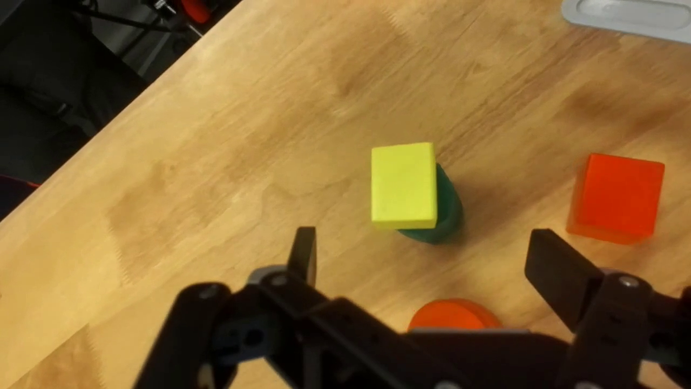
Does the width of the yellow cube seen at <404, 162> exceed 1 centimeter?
yep
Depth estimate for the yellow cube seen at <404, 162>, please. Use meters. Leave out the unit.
0.172
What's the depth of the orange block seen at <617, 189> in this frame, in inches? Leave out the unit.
6.6
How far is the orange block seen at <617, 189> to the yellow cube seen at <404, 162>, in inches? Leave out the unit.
3.6
